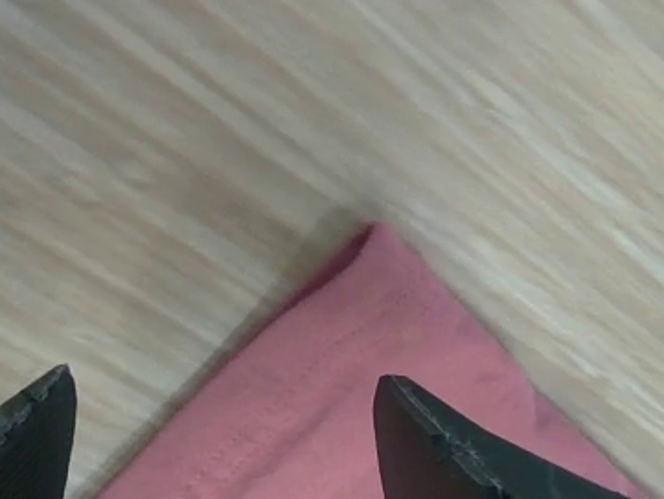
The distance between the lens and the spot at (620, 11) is 0.178 m.
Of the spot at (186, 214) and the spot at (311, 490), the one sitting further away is the spot at (311, 490).
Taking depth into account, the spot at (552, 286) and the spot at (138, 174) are 0.109 m apart.
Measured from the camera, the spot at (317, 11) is 0.161 m away.
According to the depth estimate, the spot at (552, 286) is 0.193 m from the camera.
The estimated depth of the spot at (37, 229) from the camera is 0.157 m.
